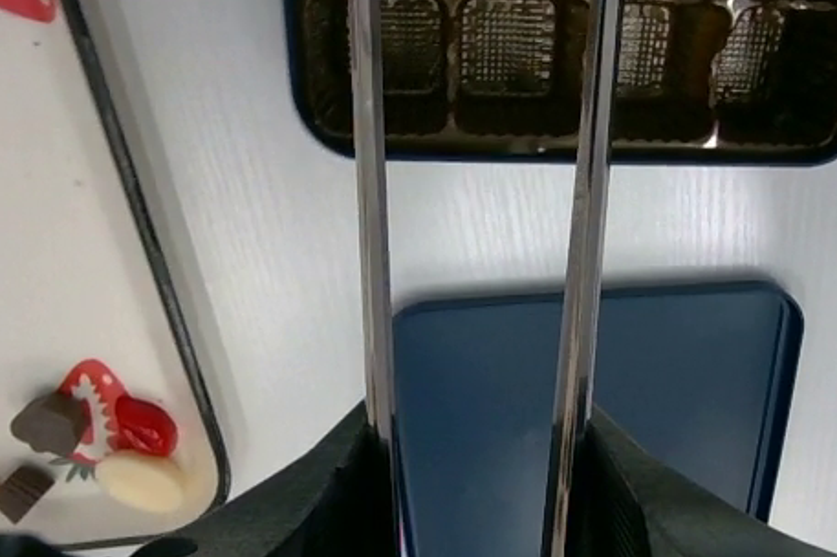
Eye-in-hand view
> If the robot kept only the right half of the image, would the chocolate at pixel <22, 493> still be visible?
No.
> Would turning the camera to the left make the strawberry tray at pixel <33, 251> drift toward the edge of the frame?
No.
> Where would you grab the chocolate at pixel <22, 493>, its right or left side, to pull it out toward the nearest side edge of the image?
Left.
